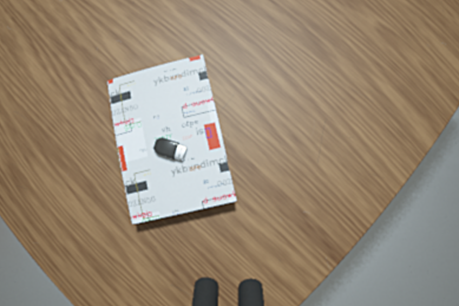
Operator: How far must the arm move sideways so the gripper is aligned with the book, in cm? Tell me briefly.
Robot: 6.5 cm left, approximately.
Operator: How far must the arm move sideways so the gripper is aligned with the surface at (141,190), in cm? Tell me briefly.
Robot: 10.5 cm left, approximately.
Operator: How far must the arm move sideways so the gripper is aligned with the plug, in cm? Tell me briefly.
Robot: 7.0 cm left, approximately.
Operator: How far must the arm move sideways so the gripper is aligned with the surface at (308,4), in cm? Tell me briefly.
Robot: 10.9 cm right, approximately.
